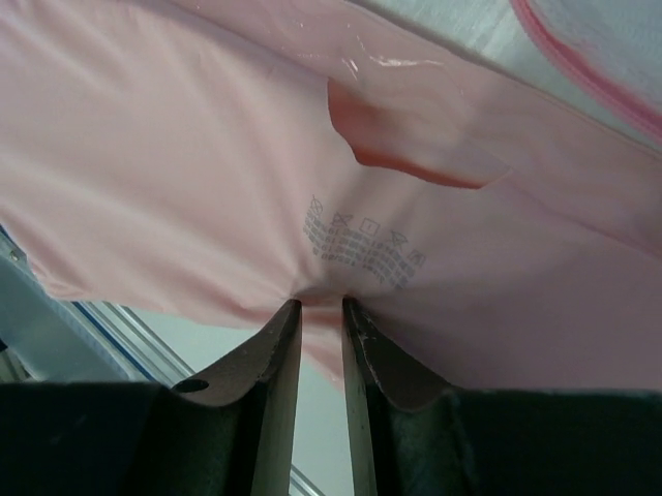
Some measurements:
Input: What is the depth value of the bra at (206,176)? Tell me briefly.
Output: Maybe 14cm.
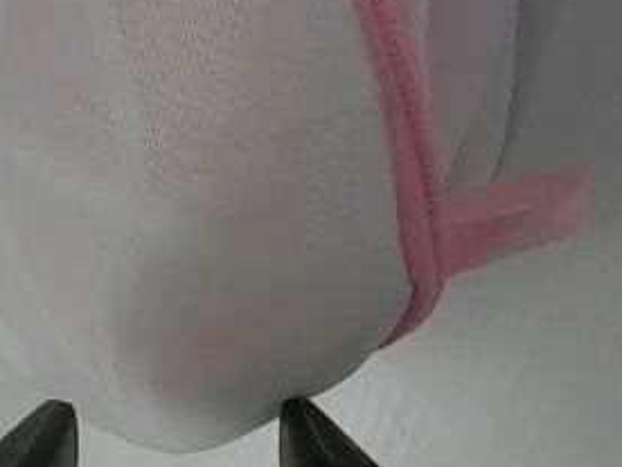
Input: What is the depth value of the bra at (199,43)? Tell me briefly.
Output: Maybe 11cm.
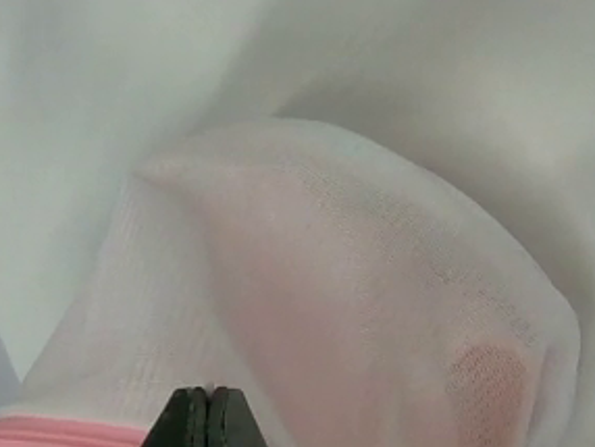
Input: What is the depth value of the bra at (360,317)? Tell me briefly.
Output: Maybe 22cm.
